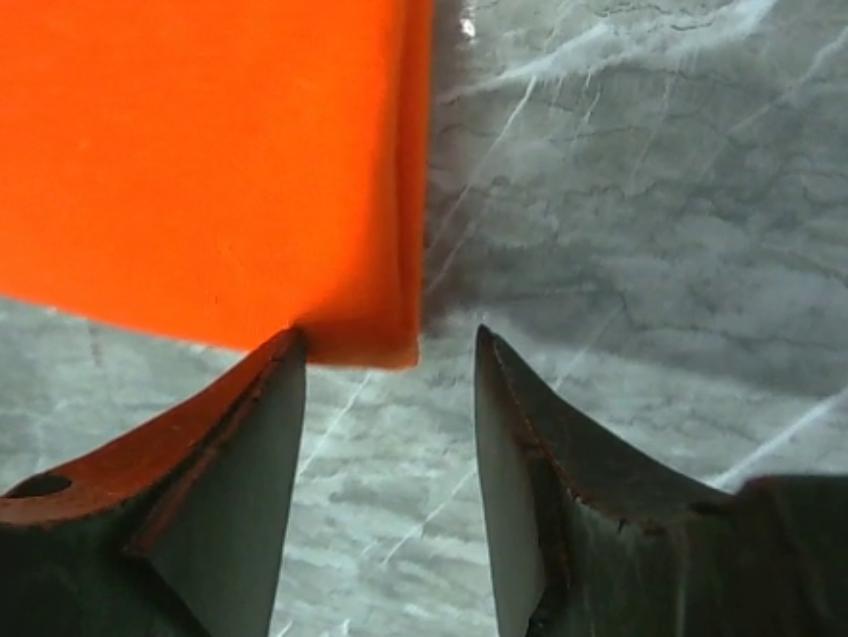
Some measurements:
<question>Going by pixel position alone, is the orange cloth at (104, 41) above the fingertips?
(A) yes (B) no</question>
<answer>A</answer>
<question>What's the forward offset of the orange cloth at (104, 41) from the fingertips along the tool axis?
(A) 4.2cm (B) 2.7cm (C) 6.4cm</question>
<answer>A</answer>
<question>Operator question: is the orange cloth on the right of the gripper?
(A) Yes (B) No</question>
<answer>B</answer>
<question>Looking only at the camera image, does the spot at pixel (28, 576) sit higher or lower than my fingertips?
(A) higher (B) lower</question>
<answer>B</answer>
